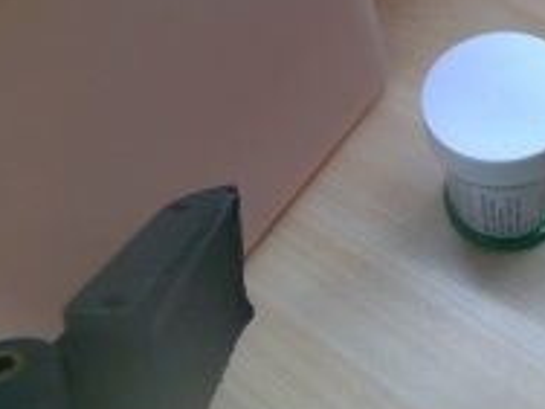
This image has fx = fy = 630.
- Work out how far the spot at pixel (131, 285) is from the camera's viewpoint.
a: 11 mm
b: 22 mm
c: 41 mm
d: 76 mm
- d: 76 mm
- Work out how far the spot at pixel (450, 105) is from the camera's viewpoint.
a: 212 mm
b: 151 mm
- b: 151 mm
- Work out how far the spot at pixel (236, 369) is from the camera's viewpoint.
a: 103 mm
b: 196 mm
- b: 196 mm
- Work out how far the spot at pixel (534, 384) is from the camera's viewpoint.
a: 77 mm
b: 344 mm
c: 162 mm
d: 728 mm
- c: 162 mm
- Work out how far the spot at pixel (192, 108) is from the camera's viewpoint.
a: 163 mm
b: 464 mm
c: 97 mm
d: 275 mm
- a: 163 mm
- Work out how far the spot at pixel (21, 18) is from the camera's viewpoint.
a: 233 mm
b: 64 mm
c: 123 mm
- c: 123 mm
